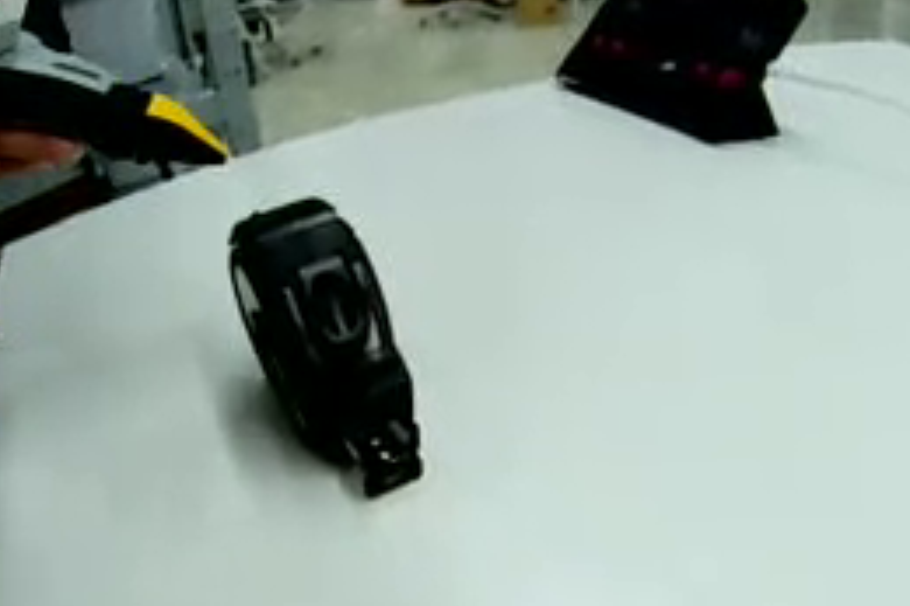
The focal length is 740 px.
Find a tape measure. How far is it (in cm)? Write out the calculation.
Location: (330, 331)
Opposite edges: (279, 208), (376, 497)
Apparent span = √((376 - 279)² + (497 - 208)²) = 305 px
Real span ≈ 11.2 cm
Distance from the camera = focal length · real span / apparent span = 740 · 11.2 / 305 = 27.2 cm
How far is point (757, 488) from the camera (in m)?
0.251
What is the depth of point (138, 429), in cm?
29.9
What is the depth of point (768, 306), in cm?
34.0
